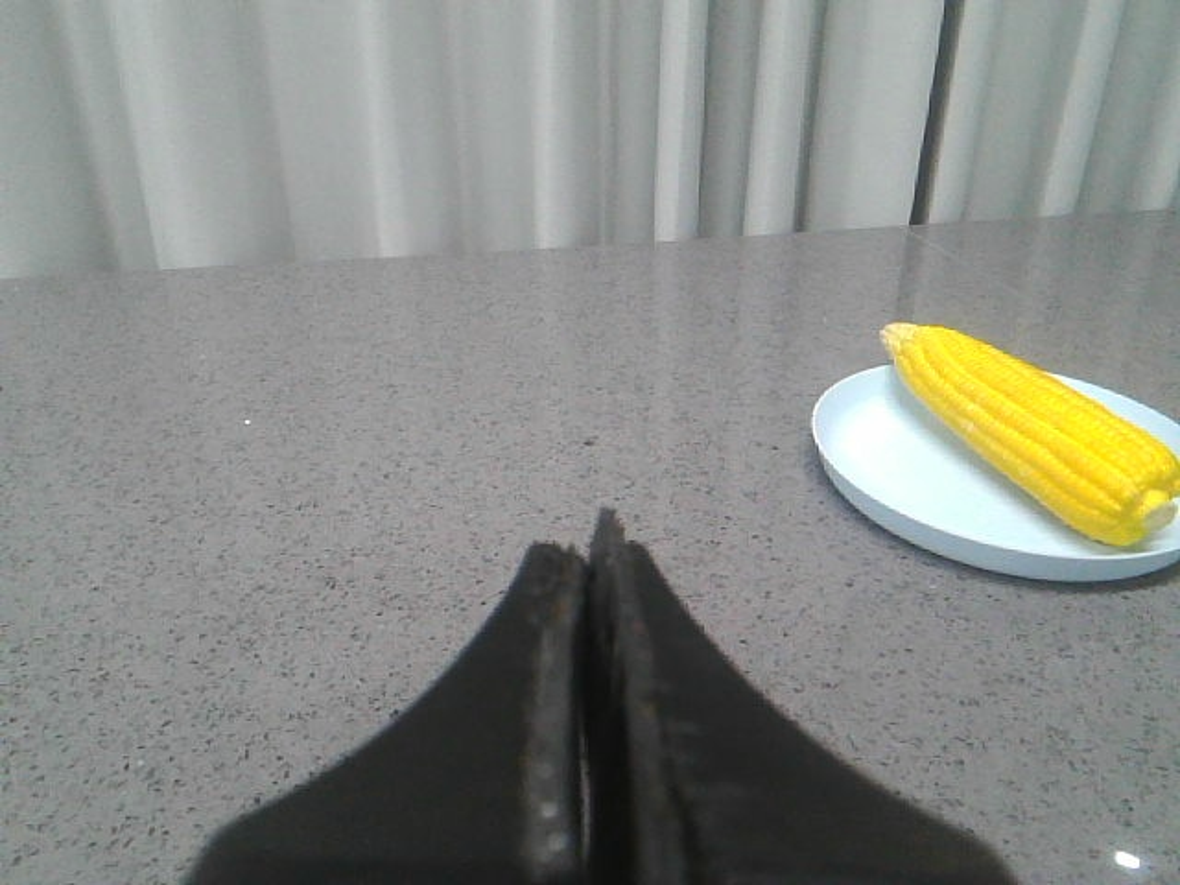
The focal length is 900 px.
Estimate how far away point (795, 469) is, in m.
0.452
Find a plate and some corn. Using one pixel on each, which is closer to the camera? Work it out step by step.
Plate: pixel (891, 456), depth ≈ 45.8 cm
Corn: pixel (1096, 469), depth ≈ 38.6 cm
Comparison: 38.6 < 45.8
Answer: corn
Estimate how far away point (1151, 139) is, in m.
0.863
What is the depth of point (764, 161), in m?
0.788
